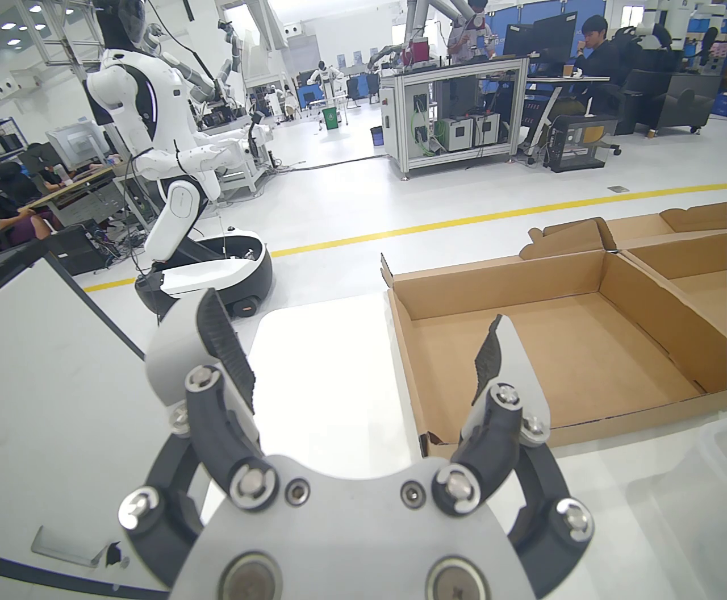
A string stretched from the spot at column 294, row 185 to the spot at column 141, row 422 would measure 133.7 in.
The spot at column 404, row 132 and the white table at column 318, row 363 sit about 114.0 in from each other.
Of the white table at column 318, row 363 and the spot at column 141, row 422, the more distant from the viewpoint is the spot at column 141, row 422.
